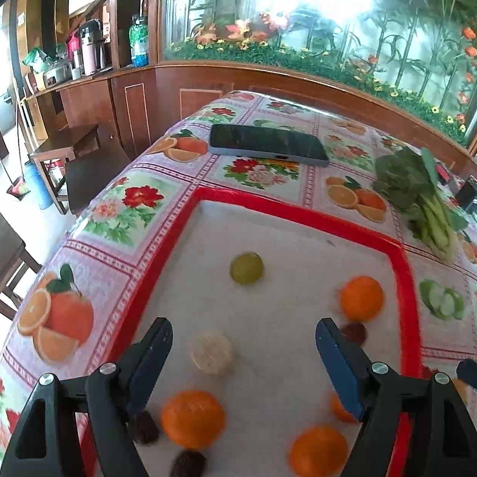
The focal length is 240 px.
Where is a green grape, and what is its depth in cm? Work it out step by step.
Location: (245, 268)
Opposite edges: (229, 269), (264, 269)
Size in pixels = 264 − 229 = 35 px
True size ≈ 2.5 cm
Depth = focal length × true size ÷ size in pixels = 240 × 2.5 ÷ 35 = 17.1 cm
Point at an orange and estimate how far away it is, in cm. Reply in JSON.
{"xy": [361, 298], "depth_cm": 15.3}
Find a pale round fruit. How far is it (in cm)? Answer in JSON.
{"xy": [211, 352], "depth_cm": 12.4}
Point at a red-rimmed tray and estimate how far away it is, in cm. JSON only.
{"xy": [405, 267], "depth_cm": 17.7}
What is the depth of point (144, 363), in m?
0.079
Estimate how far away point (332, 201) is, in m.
0.253
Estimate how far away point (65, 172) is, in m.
0.674
